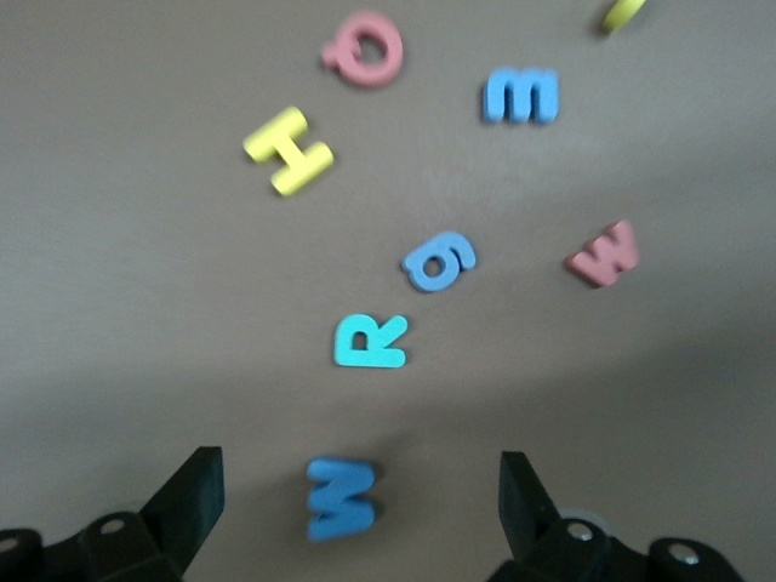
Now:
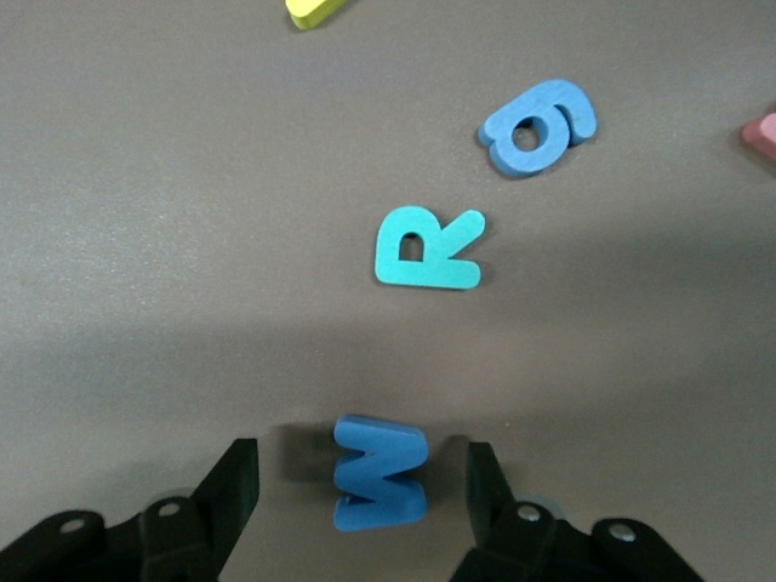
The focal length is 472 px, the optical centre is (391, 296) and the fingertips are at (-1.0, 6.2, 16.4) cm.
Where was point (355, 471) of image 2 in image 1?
[322, 497]
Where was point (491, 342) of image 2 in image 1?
[414, 402]
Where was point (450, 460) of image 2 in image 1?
[388, 485]
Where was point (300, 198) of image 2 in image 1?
[281, 307]
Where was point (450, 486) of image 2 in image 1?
[389, 504]
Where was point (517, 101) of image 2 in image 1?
[425, 245]
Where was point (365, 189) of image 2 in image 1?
[327, 302]
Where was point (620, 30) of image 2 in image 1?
[491, 197]
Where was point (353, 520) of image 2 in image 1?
[321, 533]
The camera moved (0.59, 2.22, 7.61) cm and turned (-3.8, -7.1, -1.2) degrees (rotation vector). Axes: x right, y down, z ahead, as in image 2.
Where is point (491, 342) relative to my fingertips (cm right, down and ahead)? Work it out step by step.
In image 1: (414, 402)
Lens distortion: small
Without the rotation = (414, 402) rotated by (3.8, 7.1, 1.2) degrees = (471, 372)
Disparity in y = 372 - 342 = 30 px
Pixels from centre = 372 - 296 = 76 px
Depth = (focal length × move down - pixels from centre × move ahead) / disparity = (472 × 2.22 - 76 × 7.61) / 30 = (1047.84 - 578.36) / 30 = 469.48 / 30 = 15.6 cm
Right of the camera = (x - centre x) × depth / focal length = (491 - 391) × 15.6 / 472 = 3.3 cm
Down from the camera = (y - centre y) × depth / focal length = (342 - 296) × 15.6 / 472 = 1.5 cm
Offset = (right, down, depth) - fingertips = (3.3, 1.5, 15.6) - (-1.0, 6.2, 16.4) = (4.3, -4.7, -0.8) cm
Would closing now pinch that exact spot? no
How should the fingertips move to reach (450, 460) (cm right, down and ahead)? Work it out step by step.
In image 1: (388, 485)
Lens distortion: small, but there's too little parallax to triangulate reliably
Depth ≈ 16.1 cm
Right of the camera = (x - centre x) × depth / focal length = (450 - 391) × 16.1 / 472 = 2.0 cm
Down from the camera = (y - centre y) × depth / focal length = (460 - 296) × 16.1 / 472 = 5.6 cm
Offset = (right, down, depth) - fingertips = (2.0, 5.6, 16.1) - (-1.0, 6.2, 16.4) = (3.0, -0.6, -0.3) cm
Would closing now pinch that exact spot? maybe
